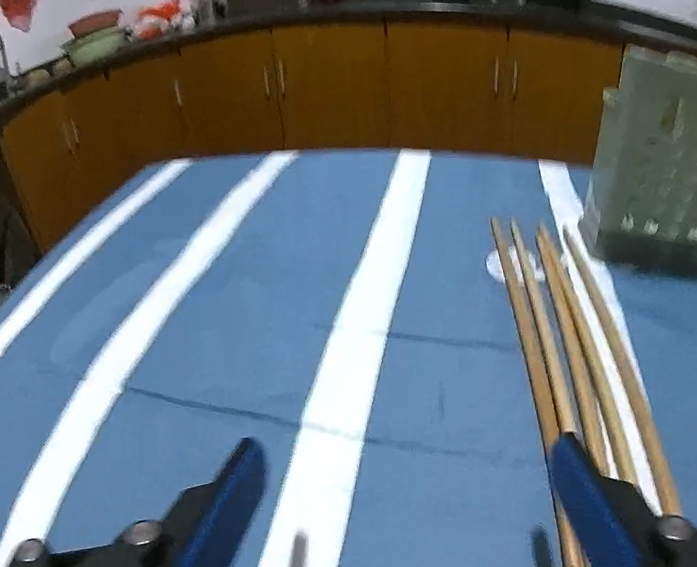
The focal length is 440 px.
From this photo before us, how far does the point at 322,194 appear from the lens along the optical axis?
0.354 m

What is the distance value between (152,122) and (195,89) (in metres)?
0.261

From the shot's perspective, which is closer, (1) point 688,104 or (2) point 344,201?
(1) point 688,104

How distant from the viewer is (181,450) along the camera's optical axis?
0.175 metres

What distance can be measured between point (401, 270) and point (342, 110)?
4.243 feet

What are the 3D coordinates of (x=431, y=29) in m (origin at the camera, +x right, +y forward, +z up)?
(0.229, 1.187, 0.796)

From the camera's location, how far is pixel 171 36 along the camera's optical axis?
1397 millimetres

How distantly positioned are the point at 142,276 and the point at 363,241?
157 mm

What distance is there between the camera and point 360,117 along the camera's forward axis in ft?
4.661

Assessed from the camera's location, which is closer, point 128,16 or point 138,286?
point 138,286

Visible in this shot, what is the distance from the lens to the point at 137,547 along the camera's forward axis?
0.215ft

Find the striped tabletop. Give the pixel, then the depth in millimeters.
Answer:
[162, 305], 259 millimeters

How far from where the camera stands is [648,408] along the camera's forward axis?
0.164 m

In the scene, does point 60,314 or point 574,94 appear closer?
point 60,314

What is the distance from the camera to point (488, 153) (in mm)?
1397

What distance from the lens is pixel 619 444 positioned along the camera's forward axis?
0.491 ft

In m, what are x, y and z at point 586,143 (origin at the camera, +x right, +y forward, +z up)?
(0.780, 1.273, 0.493)

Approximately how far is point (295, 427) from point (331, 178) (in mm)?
249
